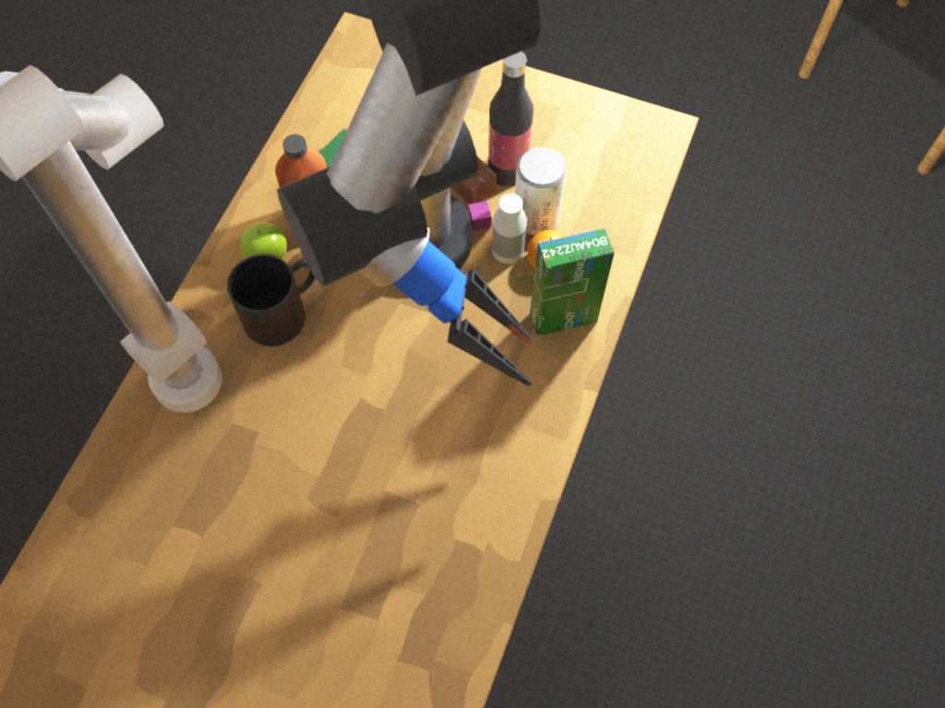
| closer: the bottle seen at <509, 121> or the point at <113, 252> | point at <113, 252> |
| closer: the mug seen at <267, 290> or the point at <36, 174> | point at <36, 174> |
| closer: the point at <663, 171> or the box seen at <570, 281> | box seen at <570, 281> |
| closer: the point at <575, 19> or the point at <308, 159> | point at <308, 159> |
